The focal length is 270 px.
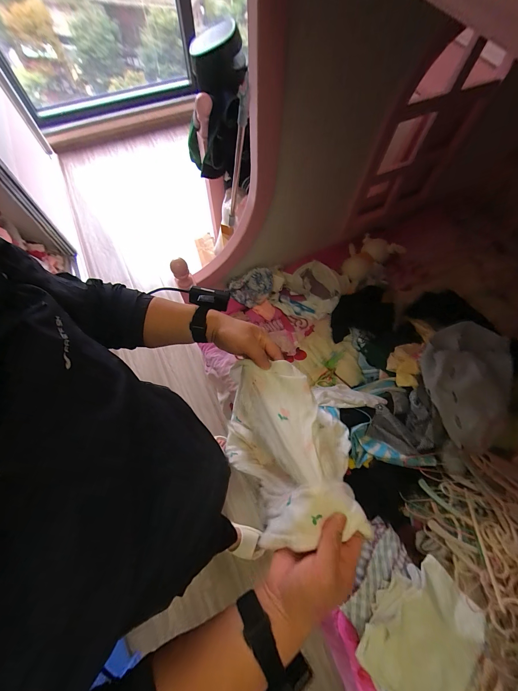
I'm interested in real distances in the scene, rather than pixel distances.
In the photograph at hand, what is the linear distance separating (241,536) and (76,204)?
2.14 meters

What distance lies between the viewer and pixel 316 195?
91.2 cm

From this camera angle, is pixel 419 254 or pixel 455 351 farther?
pixel 419 254

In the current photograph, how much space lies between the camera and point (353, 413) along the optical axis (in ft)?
2.70

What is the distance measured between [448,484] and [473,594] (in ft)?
0.79

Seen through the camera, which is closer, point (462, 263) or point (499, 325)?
point (499, 325)

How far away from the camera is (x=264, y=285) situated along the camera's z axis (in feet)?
3.57

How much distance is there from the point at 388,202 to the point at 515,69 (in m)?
0.45

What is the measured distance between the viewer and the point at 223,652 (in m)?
0.26

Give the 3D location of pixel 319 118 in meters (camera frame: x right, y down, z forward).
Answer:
(0.132, -0.492, 0.589)

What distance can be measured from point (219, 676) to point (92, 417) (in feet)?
0.87

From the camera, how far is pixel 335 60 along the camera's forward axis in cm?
37.3

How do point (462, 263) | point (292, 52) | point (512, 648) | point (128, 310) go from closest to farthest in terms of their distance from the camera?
point (128, 310) < point (292, 52) < point (512, 648) < point (462, 263)

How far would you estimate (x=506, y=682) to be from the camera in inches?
23.70

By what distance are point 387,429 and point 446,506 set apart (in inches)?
9.62

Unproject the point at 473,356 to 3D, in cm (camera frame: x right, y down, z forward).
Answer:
(60.3, 3.0, 76.4)

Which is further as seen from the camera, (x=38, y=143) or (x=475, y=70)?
(x=38, y=143)

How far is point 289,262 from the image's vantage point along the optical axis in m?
1.25

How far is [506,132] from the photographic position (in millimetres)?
1030

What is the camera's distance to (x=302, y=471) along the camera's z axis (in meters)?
0.33

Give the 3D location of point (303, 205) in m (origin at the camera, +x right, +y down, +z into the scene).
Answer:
(0.161, -0.506, 0.985)

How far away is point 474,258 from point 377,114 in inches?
35.14

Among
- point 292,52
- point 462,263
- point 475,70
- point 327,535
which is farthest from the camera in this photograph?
point 462,263
